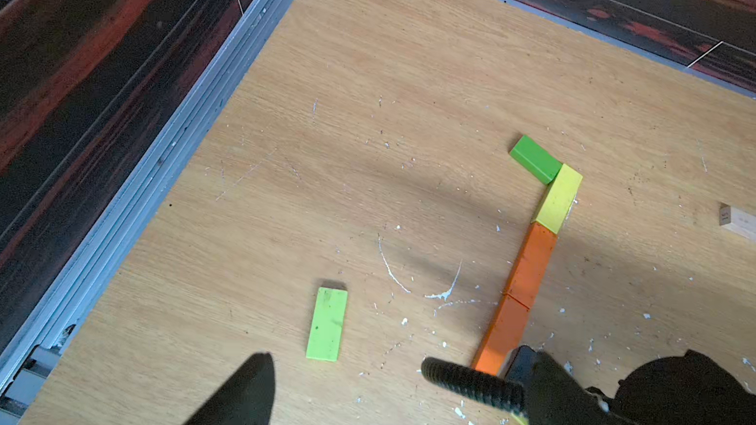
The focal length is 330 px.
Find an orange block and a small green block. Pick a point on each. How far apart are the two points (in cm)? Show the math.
Orange block: pixel (539, 242), depth ≈ 37.9 cm
Small green block: pixel (529, 154), depth ≈ 41.8 cm
Gap in the image plane ≈ 9.8 cm
Depth gap = 41.8 − 37.9 = 3.9 cm
Total distance = √(gap in the image plane² + depth gap²) = √(9.8² + 3.9²) = 10.5 cm
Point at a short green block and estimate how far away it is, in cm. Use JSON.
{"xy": [331, 299], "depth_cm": 32.6}
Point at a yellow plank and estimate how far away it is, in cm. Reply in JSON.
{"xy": [562, 189], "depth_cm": 40.8}
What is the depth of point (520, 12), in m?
0.527
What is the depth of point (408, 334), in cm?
33.7
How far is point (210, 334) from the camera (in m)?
0.315
